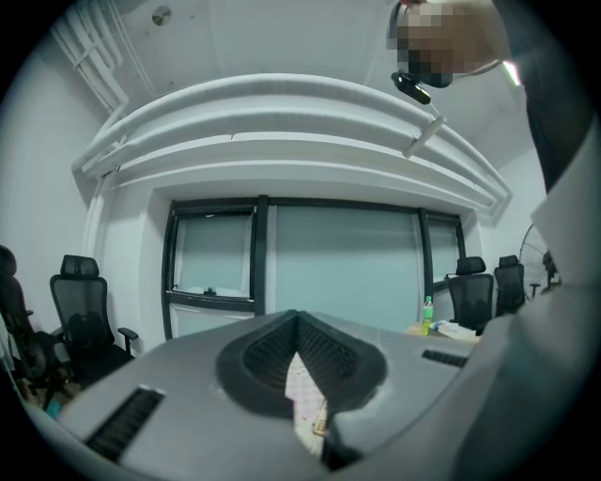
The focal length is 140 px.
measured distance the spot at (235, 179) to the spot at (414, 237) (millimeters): 1777
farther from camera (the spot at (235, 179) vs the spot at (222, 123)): spot at (235, 179)
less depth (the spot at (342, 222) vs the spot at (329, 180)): spot at (329, 180)
